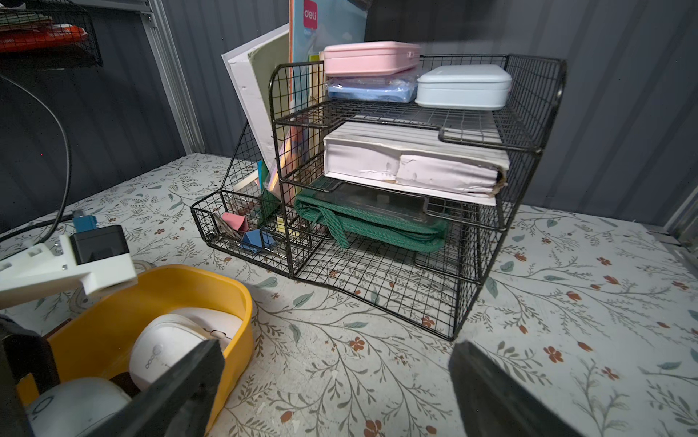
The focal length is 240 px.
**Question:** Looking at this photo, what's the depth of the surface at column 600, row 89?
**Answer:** I'd estimate 39.4 centimetres.

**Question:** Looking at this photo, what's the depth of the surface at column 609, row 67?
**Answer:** I'd estimate 38.0 centimetres.

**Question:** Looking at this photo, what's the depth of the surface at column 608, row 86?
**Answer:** I'd estimate 38.8 centimetres.

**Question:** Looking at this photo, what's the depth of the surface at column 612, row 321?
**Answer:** I'd estimate 28.8 centimetres.

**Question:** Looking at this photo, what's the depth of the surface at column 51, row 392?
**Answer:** I'd estimate 16.8 centimetres.

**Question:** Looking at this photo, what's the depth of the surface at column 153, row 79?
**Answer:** I'd estimate 70.2 centimetres.

